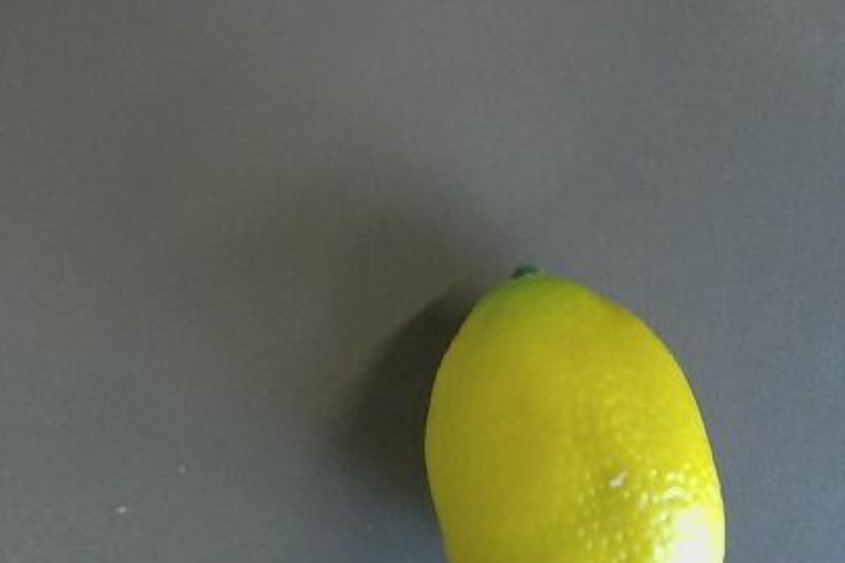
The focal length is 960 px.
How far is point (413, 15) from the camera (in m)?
0.259
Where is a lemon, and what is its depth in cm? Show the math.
Pixel: (574, 481)
Edges: (427, 461), (713, 461)
Span in the image = 713 - 427 = 286 px
Actual span ~ 6.4 cm
Distance = focal length * actual span / span in the image = 960 * 6.4 / 286 = 21.5 cm
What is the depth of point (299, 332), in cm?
25.1
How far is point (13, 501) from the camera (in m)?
0.247
